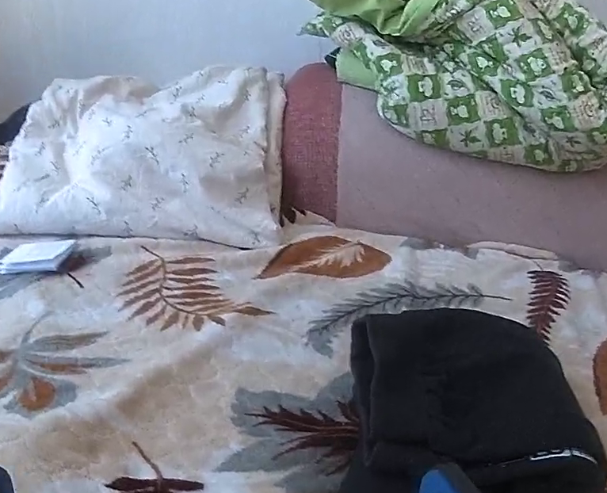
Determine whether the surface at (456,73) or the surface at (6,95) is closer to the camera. The surface at (456,73).
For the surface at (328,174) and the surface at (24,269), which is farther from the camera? The surface at (328,174).
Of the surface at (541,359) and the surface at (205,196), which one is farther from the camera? The surface at (205,196).
